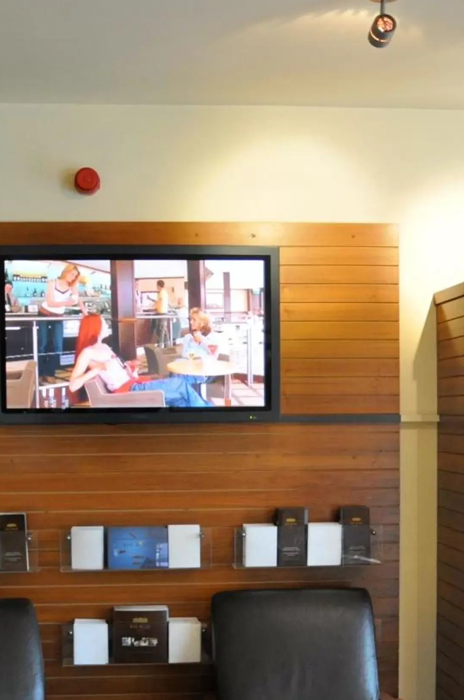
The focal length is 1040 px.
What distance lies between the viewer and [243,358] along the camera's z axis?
4142 millimetres

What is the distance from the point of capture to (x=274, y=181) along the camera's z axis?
4385 mm

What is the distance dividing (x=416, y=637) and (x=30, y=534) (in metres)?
1.68

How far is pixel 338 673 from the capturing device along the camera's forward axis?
12.7ft

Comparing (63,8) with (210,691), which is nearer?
(63,8)

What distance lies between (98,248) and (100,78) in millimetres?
624

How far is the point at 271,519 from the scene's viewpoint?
4248 mm

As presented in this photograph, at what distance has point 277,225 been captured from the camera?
4.33 m

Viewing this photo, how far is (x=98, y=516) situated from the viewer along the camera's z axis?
4.16 metres

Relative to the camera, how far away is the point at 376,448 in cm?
432

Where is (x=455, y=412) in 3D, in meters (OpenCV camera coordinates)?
(0.89, 0.25, 4.17)

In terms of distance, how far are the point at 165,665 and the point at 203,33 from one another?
7.93 feet

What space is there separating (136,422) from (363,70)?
1.57 m

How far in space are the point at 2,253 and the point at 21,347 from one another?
0.36 metres

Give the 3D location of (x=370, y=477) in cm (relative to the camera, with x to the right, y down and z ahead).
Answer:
(58, 53, 431)

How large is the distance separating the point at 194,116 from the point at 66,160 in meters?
0.55

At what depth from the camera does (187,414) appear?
4.10 m

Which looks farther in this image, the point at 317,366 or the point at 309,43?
the point at 317,366

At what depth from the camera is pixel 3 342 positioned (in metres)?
4.04

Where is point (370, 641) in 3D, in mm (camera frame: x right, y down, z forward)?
(539, 1127, 3963)
